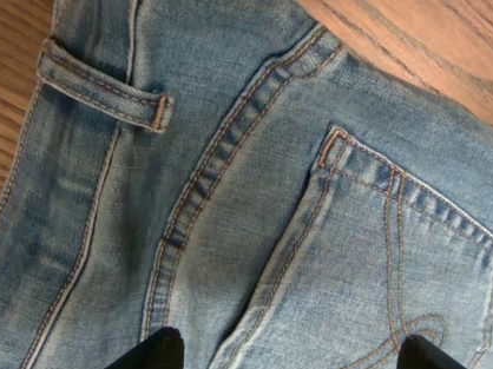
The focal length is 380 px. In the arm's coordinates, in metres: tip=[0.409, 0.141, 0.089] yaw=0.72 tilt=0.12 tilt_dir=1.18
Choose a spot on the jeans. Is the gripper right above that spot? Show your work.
Jeans: pixel (260, 199)
Spot straight below the gripper: (276, 250)
Error right in the image ≈ -0.006 m
Error up in the image ≈ 0.019 m
Image right, in the arm's axes = (cos(yaw), sin(yaw)) = (cos(0.72), sin(0.72)) = (0.752, 0.659)
Image up, in the arm's axes = (-sin(yaw), cos(yaw)) = (-0.659, 0.752)
Move = error right × image right + error up × image up = -0.006 × (0.752, 0.659) + 0.019 × (-0.659, 0.752) = (-0.017, 0.010) m
Target = tip + move = (0.409, 0.141) + (-0.017, 0.010) = (0.392, 0.151) m
Length of the move = √((-0.017)² + 0.010²) = 0.01972 m
Lined up (within 0.02 m)? 0.01972 < 0.02, so yes
